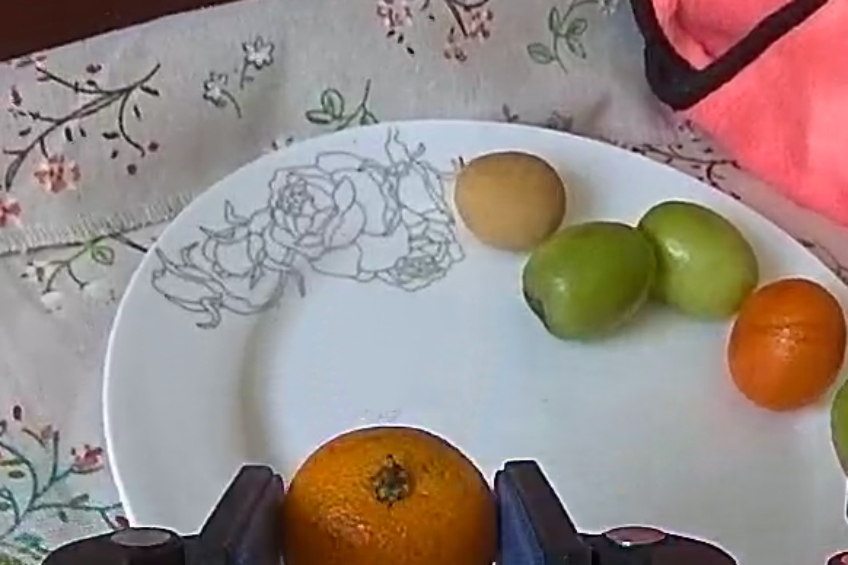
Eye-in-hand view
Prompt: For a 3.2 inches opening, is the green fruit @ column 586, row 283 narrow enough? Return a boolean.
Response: true

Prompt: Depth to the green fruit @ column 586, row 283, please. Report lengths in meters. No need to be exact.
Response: 0.26

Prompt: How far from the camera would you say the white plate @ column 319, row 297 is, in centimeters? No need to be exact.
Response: 27

